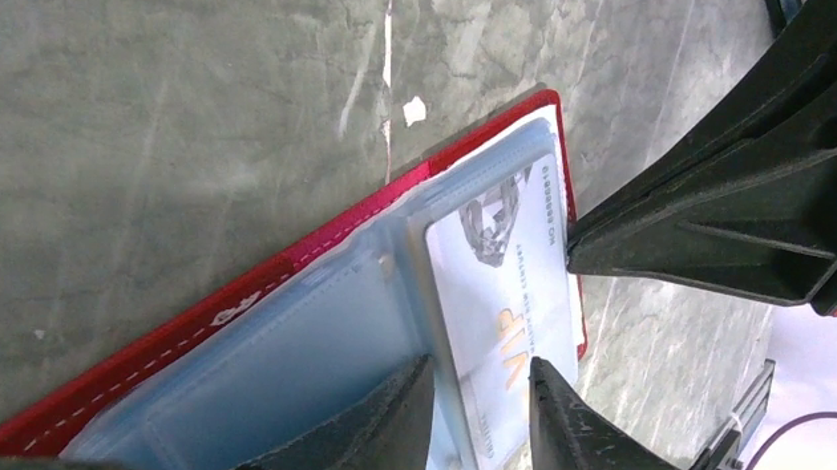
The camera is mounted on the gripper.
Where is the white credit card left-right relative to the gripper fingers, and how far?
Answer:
0.004 meters to the right
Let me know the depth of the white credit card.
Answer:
Roughly 0.153 meters
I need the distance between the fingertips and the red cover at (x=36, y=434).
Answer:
Roughly 0.091 meters
